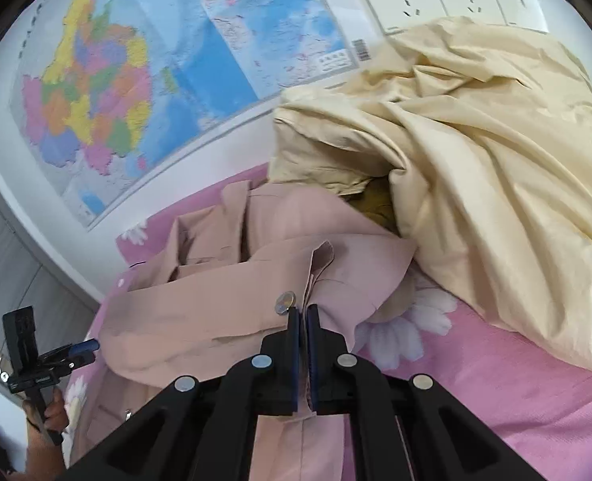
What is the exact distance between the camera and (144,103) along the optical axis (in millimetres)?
293

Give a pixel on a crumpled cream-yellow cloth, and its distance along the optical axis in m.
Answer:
(498,156), 0.099 m

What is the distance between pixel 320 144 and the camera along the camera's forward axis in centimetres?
19.5

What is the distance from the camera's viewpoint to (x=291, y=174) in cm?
23.2

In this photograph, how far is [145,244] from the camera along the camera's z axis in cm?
53.5

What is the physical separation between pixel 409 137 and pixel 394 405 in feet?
0.468

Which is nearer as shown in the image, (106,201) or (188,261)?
(188,261)

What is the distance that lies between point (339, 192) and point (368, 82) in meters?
0.125

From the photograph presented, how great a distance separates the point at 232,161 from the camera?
35.7cm

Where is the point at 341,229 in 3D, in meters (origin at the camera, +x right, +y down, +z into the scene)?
(0.036, -0.009, 0.189)

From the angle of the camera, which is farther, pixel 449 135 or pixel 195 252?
pixel 195 252

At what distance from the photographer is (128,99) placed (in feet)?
0.939

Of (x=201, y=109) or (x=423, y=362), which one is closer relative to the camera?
(x=423, y=362)

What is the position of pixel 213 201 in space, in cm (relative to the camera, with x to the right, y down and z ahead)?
(-13.9, -6.7, 39.4)

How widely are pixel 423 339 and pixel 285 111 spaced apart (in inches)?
8.13

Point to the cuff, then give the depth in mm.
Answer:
(318, 265), 151 mm

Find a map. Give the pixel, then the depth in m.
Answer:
(119, 96), 0.281 m

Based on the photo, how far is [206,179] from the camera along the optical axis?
390 mm

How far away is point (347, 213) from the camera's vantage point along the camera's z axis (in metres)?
0.194

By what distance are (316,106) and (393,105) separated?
2.22 inches
